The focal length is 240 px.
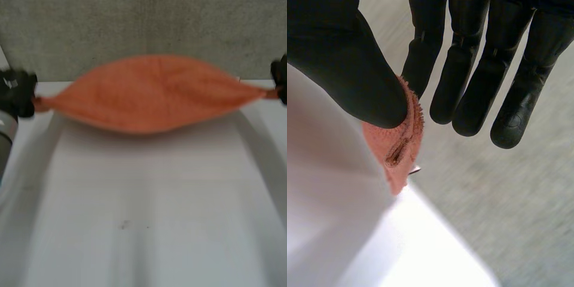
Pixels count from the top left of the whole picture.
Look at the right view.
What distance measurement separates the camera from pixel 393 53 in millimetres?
620

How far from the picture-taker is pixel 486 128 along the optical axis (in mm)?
578

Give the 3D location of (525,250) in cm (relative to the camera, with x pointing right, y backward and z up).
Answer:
(23.9, -59.0, -27.0)

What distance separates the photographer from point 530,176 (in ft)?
1.852

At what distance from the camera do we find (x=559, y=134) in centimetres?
53.2

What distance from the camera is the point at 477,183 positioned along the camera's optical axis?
604 mm

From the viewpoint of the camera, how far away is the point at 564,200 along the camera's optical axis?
21.61 inches

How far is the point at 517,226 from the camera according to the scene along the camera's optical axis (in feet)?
1.937

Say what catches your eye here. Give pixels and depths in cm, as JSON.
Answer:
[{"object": "grey floor", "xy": [543, 209], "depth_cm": 56.6}]

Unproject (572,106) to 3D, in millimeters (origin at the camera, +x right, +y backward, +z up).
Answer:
(318, -517, 82)

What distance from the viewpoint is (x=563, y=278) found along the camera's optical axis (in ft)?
1.887

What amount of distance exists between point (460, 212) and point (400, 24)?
1.693 ft

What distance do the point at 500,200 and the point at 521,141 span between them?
0.157 m

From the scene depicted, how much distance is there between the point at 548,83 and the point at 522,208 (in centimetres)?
30.6

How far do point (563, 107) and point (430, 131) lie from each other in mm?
320
